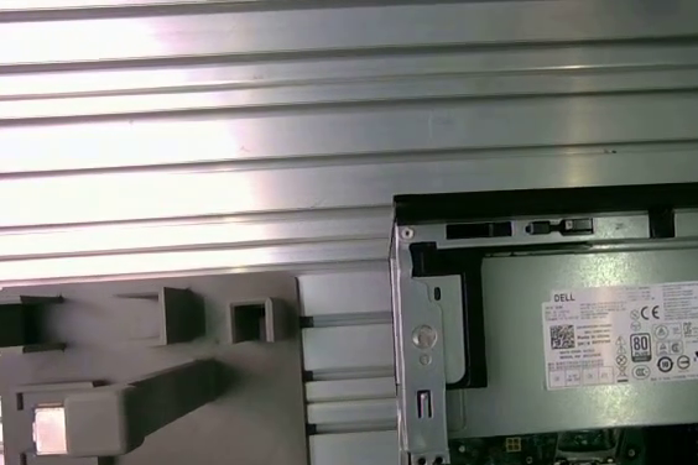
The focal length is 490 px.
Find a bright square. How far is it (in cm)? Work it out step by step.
Pixel: (50, 429)
Edges: (47, 405), (50, 454)
Size in the image = √((50 − 47)² + (454 − 405)²) = 49 px
Actual size ≈ 3.5 cm
Distance from the camera = focal length × actual size / size in the image = 490 × 3.5 / 49 = 35.0 cm
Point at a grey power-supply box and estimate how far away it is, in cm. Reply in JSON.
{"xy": [608, 340], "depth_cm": 21.0}
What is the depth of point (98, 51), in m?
0.36
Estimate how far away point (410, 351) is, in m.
0.19
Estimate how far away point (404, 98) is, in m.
0.37
